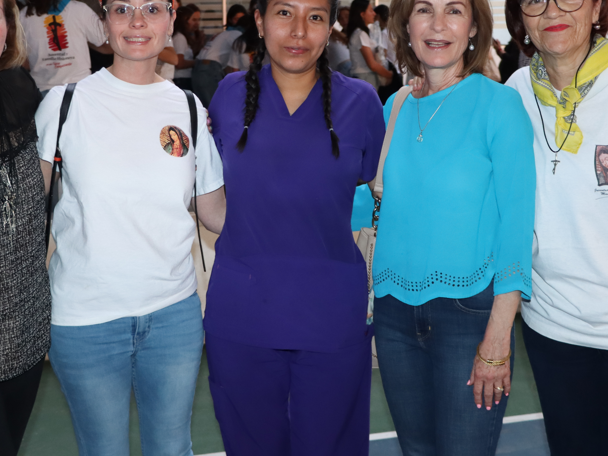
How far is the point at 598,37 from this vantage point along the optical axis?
2431mm

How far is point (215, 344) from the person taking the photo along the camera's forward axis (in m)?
2.53

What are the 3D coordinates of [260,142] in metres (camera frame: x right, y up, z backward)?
(-0.12, 0.24, -2.42)

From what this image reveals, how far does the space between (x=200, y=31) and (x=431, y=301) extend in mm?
9706

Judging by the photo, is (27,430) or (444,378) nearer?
(444,378)

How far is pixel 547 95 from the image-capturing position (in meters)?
2.42

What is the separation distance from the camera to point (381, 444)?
4.16 metres

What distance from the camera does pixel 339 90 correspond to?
8.18ft

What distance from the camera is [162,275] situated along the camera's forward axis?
251cm

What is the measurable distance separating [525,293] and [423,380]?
387 millimetres

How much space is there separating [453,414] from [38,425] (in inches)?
109

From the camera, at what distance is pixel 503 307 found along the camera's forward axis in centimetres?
229

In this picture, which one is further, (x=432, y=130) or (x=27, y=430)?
(x=27, y=430)

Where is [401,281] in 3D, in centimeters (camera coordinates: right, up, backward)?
(27, -15, -239)

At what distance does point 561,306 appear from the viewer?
7.90 ft

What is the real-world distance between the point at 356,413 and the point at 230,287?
0.56 meters

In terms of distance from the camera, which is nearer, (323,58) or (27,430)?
(323,58)

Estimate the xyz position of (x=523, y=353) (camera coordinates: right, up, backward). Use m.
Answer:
(1.39, -0.79, -5.46)

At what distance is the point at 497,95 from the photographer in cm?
233

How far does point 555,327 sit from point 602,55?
77cm

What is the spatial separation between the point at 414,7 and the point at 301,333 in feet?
3.24
